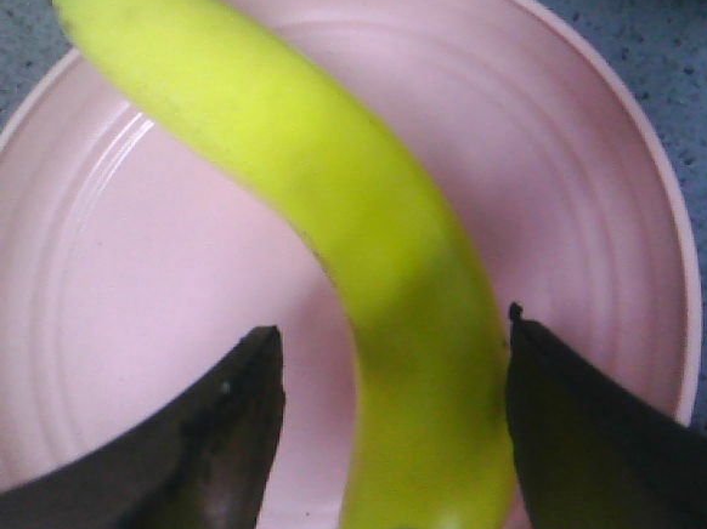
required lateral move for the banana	left
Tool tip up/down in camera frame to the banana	up
